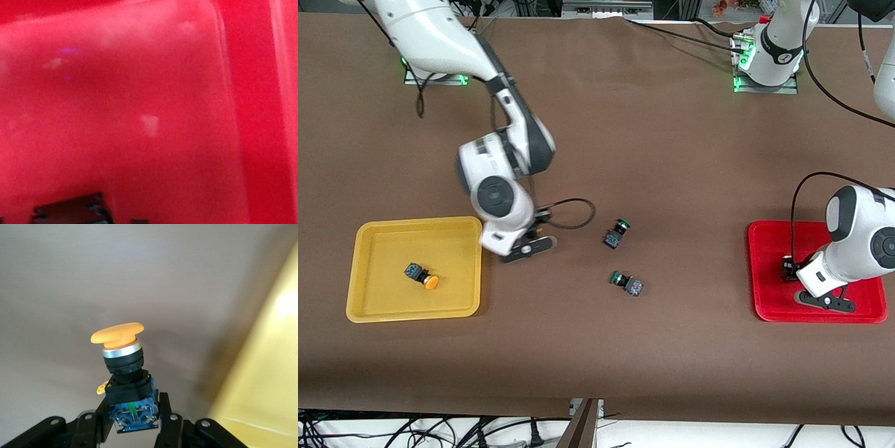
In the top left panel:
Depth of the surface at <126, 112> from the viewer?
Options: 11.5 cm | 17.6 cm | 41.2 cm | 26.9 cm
17.6 cm
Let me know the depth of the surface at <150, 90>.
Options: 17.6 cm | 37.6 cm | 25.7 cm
17.6 cm
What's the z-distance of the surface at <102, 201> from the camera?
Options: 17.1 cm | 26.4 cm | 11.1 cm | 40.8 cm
17.1 cm
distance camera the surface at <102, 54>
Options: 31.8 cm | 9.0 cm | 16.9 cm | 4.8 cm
16.9 cm
